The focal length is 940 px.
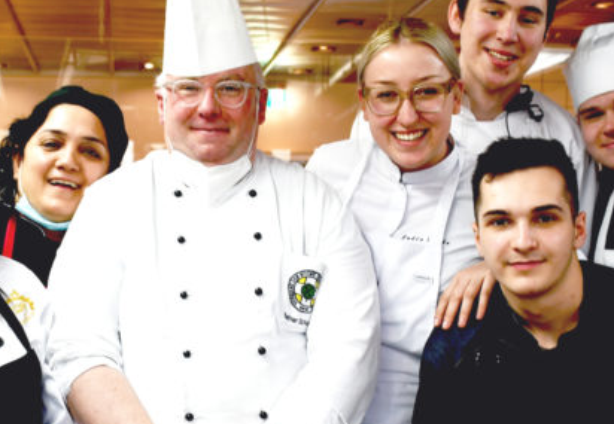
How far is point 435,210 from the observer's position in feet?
6.37

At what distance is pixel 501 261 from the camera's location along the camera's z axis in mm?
1571

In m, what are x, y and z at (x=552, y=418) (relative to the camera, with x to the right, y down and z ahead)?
(0.40, 0.34, 1.54)

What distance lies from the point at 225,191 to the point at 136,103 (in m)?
3.20

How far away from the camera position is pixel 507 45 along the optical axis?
208 centimetres

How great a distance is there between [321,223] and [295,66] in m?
3.65

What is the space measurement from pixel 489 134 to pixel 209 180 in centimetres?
70

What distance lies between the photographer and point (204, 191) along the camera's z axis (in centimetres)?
175

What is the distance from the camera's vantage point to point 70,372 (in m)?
1.61

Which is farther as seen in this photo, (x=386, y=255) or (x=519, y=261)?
(x=386, y=255)

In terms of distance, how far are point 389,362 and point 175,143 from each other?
60 centimetres

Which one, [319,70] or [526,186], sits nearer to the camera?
[526,186]

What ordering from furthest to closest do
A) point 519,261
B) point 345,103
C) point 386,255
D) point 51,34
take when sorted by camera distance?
point 51,34, point 345,103, point 386,255, point 519,261

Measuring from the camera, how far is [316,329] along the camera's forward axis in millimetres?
1683

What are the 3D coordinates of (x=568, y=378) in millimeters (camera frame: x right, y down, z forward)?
(426, 274, 1546)

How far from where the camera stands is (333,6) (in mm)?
5988

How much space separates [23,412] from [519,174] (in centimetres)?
95

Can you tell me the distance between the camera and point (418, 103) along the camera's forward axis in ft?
6.11

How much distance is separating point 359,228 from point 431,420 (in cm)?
48

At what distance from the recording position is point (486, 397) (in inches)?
60.9

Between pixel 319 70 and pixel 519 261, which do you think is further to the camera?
pixel 319 70

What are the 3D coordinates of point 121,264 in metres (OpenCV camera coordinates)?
(-0.34, 0.10, 1.70)

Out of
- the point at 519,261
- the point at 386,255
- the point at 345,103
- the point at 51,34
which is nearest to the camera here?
the point at 519,261
